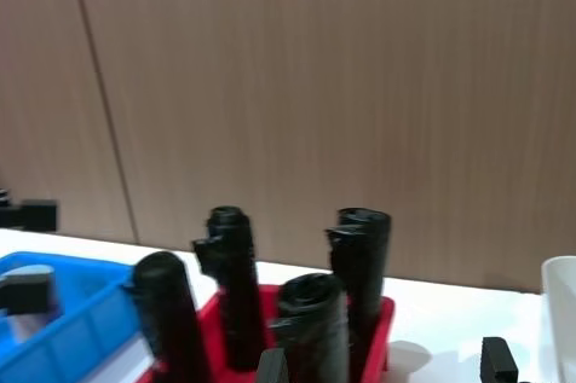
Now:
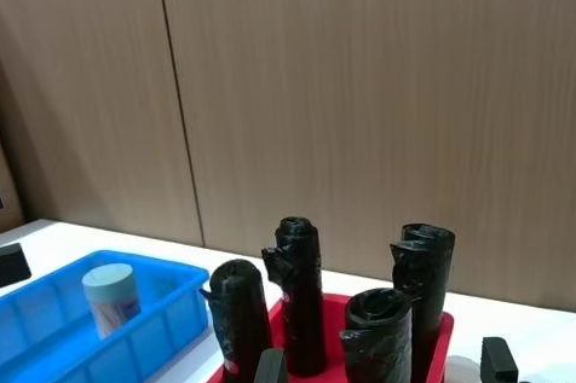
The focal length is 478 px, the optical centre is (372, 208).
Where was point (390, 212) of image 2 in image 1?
[330, 199]
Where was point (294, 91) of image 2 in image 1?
[225, 77]
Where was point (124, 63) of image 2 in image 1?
[37, 49]
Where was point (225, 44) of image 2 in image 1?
[149, 28]
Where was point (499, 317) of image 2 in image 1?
[440, 299]
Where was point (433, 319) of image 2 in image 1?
[372, 304]
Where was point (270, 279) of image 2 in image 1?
[203, 272]
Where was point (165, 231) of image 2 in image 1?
[94, 230]
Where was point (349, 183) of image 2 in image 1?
[287, 171]
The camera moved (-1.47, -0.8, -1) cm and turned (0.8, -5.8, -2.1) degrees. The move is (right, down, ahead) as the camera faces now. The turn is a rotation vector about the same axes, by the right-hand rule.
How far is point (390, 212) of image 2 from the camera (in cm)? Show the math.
Same point in image 1: (330, 199)
Lens distortion: small
With the camera's turn undone = (330, 199) rotated by (-0.8, 5.8, 2.1) degrees = (379, 205)
Parallax in x = 379 − 390 = -11 px
Pixels from centre = 379 − 372 = 7 px
Depth = (focal length × move right − pixels from centre × move ahead) ÷ parallax = (478 × (-1.47) − 7 × (-1)) ÷ (-11) = (-702.66 − (-7)) ÷ (-11) = -695.66 ÷ (-11) = 63.2 cm
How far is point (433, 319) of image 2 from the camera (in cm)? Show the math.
Same point in image 1: (372, 304)
Lens distortion: small
With the camera's turn undone = (372, 304) rotated by (-0.8, 5.8, 2.1) degrees = (417, 312)
Parallax in x = 417 − 433 = -16 px
Pixels from centre = 417 − 372 = 45 px
Depth = (focal length × move right − pixels from centre × move ahead) ÷ parallax = (478 × (-1.47) − 45 × (-1)) ÷ (-16) = (-702.66 − (-45)) ÷ (-16) = -657.66 ÷ (-16) = 41.1 cm
